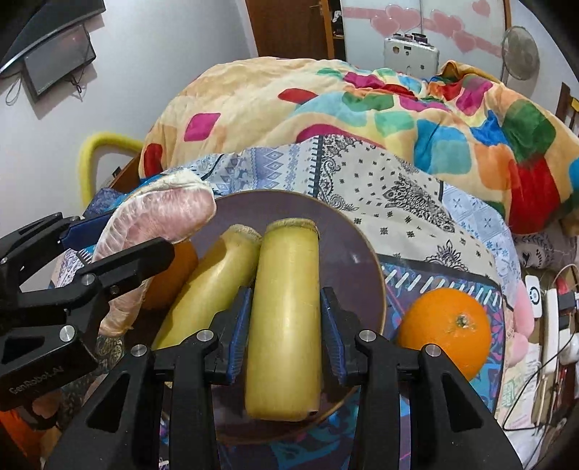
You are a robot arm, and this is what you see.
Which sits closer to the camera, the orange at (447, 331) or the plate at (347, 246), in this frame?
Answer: The orange
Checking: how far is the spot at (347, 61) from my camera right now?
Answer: 1.302 m
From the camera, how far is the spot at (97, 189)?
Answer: 0.897 m
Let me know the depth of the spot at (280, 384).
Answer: 0.078 m
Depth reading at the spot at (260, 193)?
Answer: 0.197 m
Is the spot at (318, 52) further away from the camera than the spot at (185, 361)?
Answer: Yep
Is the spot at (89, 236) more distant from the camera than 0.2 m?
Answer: Nope
